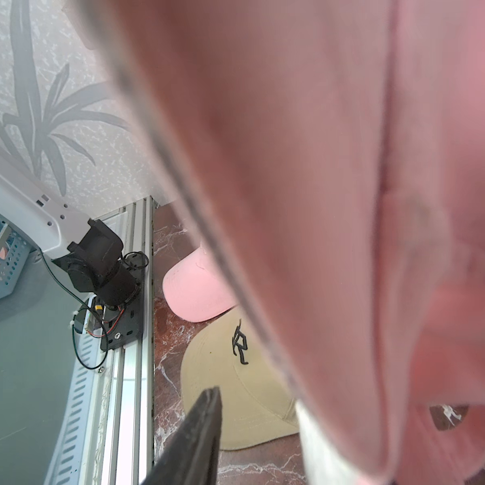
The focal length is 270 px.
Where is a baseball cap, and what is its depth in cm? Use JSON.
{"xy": [224, 361], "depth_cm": 37.0}
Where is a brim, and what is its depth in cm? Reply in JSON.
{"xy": [251, 427], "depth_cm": 32.6}
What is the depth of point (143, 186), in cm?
73.4
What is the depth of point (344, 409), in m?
0.084
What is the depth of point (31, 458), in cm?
37.4
